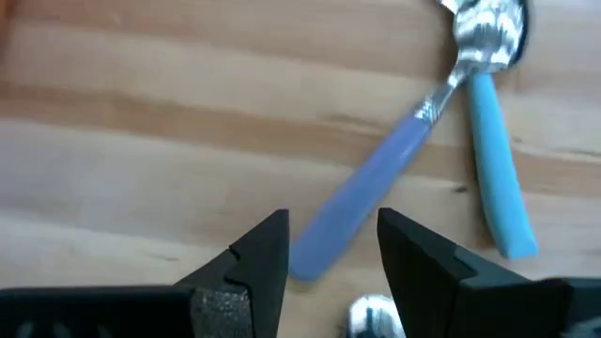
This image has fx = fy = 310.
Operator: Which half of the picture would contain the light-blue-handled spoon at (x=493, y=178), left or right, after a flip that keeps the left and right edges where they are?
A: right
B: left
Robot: A
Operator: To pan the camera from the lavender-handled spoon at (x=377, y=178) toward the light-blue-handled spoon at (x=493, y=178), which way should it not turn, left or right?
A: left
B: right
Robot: A
